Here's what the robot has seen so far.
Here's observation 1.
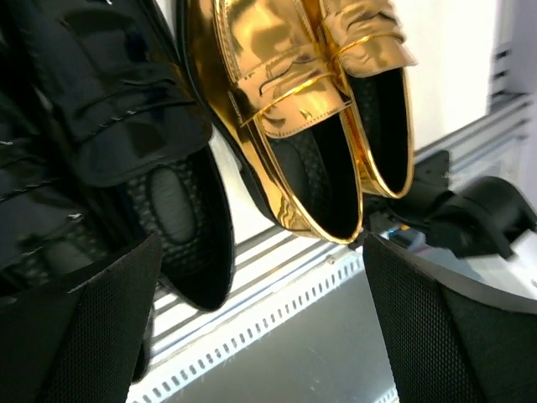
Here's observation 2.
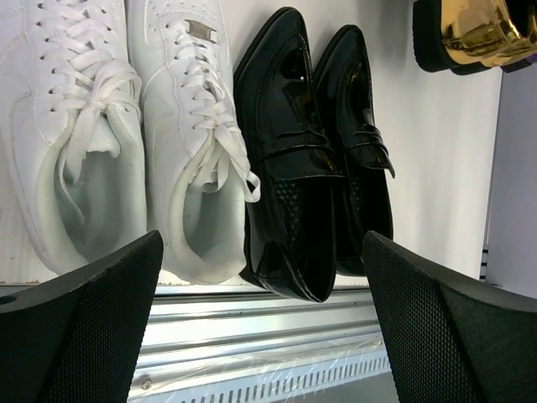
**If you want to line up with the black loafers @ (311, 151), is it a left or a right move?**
right

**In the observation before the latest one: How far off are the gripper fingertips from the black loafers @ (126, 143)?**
approximately 0.095 m

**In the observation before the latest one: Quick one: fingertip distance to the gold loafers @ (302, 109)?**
approximately 0.127 m

